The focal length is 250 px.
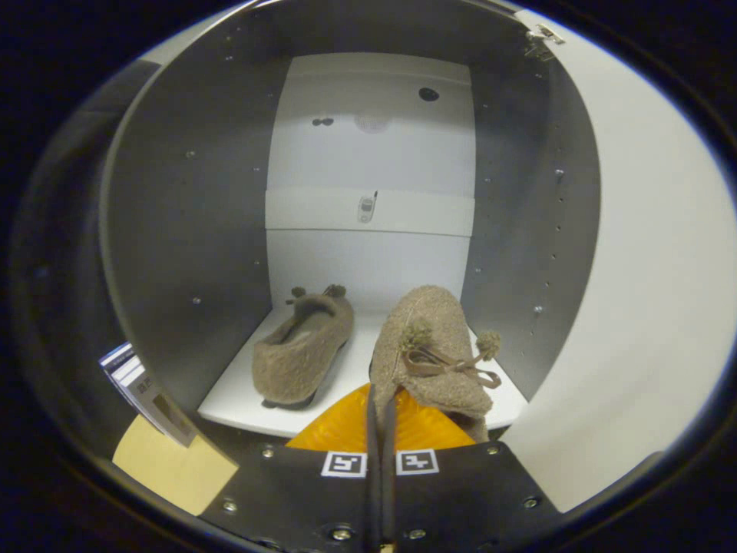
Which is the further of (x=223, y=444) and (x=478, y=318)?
(x=478, y=318)

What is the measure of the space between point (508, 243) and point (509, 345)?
0.462ft

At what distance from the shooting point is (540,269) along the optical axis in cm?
20.8

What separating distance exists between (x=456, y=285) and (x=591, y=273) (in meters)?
0.279

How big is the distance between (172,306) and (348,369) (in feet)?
0.661

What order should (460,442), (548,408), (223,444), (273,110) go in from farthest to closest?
(273,110) > (223,444) > (548,408) > (460,442)

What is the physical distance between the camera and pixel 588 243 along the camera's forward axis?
0.460ft

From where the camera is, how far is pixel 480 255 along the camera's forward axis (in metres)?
0.349

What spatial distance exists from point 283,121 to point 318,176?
0.142 meters

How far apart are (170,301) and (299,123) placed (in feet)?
1.184

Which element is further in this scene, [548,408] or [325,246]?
[325,246]

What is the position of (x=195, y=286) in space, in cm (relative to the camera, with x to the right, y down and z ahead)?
(-17.1, 0.9, 20.6)

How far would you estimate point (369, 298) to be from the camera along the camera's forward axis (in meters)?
0.426

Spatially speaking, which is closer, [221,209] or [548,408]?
[548,408]

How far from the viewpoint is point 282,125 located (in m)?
0.333

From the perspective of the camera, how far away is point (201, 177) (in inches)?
7.55

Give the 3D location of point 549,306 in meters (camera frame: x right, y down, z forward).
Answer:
(0.168, 0.031, 0.190)

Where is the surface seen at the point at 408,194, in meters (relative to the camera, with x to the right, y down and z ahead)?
(0.060, -0.147, 0.371)

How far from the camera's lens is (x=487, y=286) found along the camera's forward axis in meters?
0.324

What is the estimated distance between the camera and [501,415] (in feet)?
0.594

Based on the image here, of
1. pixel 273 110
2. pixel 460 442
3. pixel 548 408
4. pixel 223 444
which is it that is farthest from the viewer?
pixel 273 110

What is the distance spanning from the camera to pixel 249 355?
27.8 cm

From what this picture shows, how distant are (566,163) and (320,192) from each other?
0.335 metres
